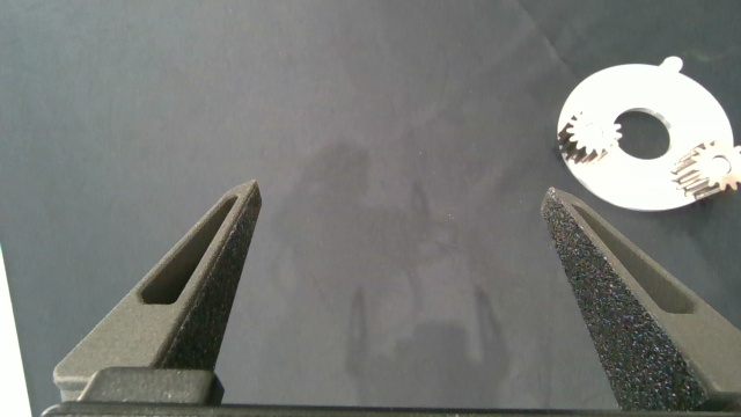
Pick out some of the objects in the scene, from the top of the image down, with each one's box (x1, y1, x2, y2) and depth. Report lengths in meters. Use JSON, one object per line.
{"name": "small white gear", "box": [559, 112, 622, 162], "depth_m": 0.308}
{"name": "small white gear", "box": [673, 141, 741, 199], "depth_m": 0.291}

